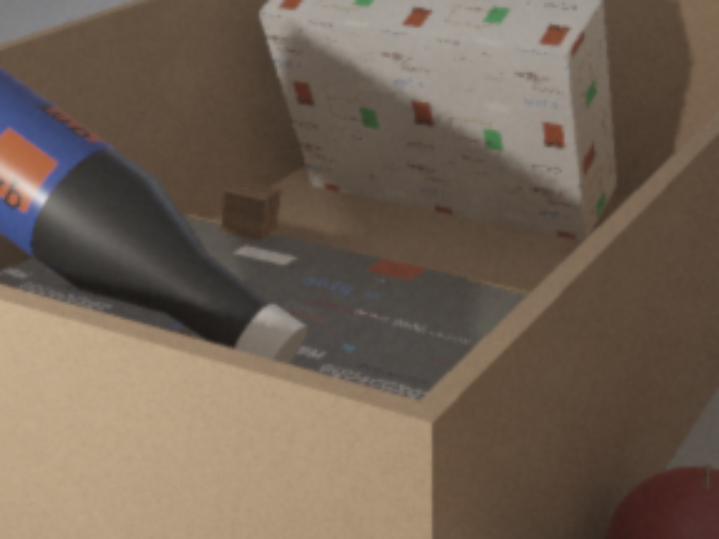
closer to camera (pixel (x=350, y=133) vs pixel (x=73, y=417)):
pixel (x=73, y=417)
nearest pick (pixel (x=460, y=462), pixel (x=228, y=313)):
pixel (x=460, y=462)
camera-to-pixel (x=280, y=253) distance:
72.7 cm
